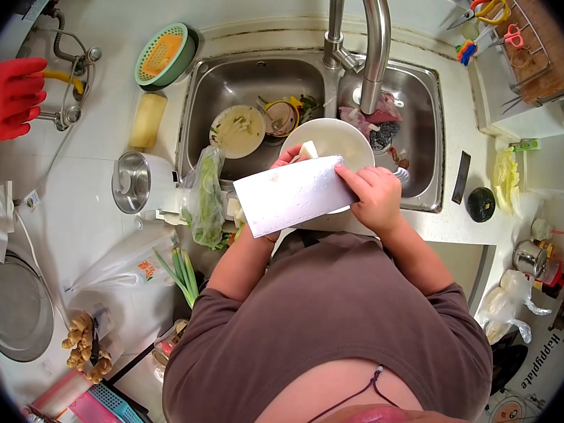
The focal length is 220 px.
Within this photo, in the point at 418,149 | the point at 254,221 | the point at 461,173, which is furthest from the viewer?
the point at 418,149

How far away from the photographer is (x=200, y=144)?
0.63 m

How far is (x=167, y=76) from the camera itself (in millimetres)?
468

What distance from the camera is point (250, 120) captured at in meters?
0.66

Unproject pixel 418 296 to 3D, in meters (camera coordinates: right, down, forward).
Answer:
(0.158, 0.099, 0.199)

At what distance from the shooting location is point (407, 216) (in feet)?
1.60

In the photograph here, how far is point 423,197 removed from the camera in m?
0.50

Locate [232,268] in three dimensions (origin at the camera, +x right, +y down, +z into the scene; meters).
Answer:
(-0.083, 0.096, 0.348)

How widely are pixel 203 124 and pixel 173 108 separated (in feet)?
0.37

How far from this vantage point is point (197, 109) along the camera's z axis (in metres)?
0.59

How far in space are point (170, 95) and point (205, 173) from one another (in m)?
0.32

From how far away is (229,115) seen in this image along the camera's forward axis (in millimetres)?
661

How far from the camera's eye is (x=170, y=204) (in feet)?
1.94

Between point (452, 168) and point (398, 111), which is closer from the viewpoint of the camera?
point (452, 168)

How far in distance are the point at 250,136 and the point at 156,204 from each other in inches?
14.75

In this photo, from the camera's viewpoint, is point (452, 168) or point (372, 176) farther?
point (452, 168)

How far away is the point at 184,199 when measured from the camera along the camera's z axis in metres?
0.58

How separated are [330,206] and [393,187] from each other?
10.0 centimetres

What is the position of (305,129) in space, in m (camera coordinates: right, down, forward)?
(0.053, -0.182, 0.453)

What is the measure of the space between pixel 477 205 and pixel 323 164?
0.47 meters

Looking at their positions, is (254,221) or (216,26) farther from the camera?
(216,26)

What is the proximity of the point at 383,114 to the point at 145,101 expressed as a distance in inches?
28.84

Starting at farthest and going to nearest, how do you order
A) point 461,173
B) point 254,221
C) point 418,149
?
point 418,149 → point 461,173 → point 254,221
